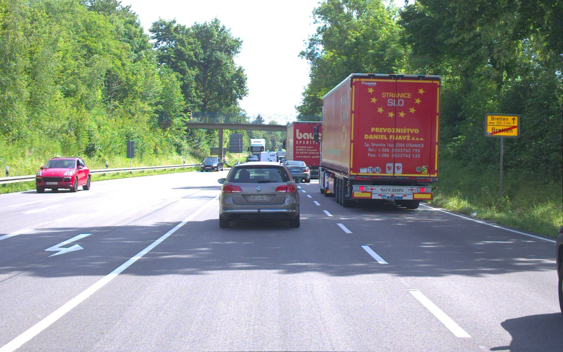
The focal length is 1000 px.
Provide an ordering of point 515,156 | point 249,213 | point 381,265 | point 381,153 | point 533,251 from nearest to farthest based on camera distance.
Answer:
1. point 381,265
2. point 533,251
3. point 249,213
4. point 381,153
5. point 515,156

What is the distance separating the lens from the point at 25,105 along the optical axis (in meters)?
70.9

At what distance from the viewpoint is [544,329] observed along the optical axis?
9.16 metres

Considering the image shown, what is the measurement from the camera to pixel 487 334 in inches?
356

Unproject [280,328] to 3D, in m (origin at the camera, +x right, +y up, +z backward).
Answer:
(0.01, -1.41, -9.14)

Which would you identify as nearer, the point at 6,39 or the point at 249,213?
the point at 249,213

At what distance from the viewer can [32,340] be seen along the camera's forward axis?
336 inches

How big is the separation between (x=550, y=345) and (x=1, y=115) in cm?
6200

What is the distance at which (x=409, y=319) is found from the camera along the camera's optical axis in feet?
32.1

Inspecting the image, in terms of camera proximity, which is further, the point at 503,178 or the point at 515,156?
the point at 515,156

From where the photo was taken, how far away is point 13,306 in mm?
10619

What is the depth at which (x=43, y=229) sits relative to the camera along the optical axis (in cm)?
2244

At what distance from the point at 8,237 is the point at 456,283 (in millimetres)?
10644

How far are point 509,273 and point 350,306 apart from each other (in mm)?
3927

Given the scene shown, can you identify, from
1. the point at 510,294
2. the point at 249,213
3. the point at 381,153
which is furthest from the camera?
the point at 381,153

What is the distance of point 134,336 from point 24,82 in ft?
215

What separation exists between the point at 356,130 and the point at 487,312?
1974 centimetres

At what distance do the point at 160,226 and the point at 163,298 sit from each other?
11.6m

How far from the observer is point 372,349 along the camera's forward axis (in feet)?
27.0

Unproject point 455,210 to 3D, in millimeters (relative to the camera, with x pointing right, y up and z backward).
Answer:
(5324, -1154, -30464)

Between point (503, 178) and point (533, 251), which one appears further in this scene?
point (503, 178)

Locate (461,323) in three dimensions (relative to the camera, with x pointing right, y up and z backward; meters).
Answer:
(1.72, -1.42, -9.51)

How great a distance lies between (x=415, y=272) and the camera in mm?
13653
